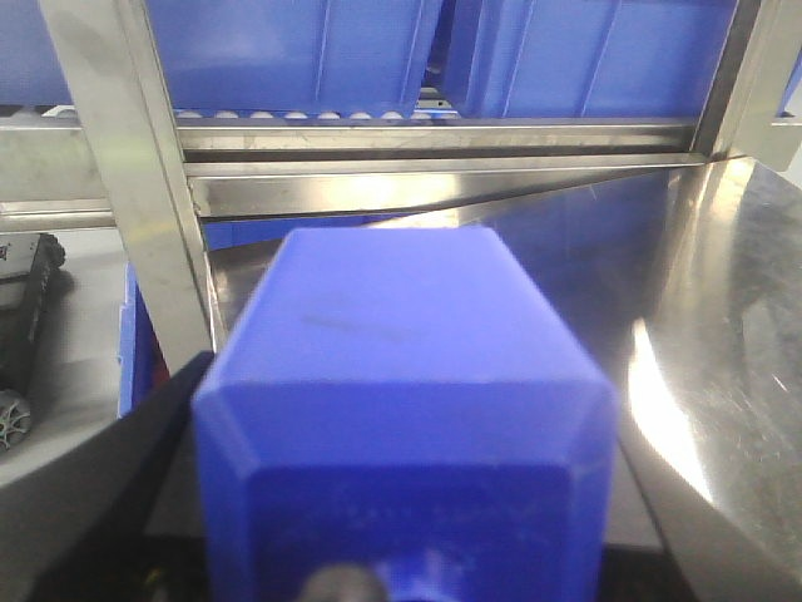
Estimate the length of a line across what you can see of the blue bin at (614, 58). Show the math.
Physical size ≈ 28.3 cm
Edges: (449, 58), (718, 58)
Size in the image = 718 - 449 = 269 px
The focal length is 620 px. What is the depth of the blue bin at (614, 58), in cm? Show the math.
Depth = focal length * physical size / size in the image = 620 * 28.3 / 269 = 65.2 cm
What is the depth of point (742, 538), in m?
0.073
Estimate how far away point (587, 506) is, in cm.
6.8
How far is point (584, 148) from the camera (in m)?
0.687
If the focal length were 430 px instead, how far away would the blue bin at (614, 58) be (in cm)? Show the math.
Depth = focal length * physical size / size in the image = 430 * 28.3 / 269 = 45.2 cm
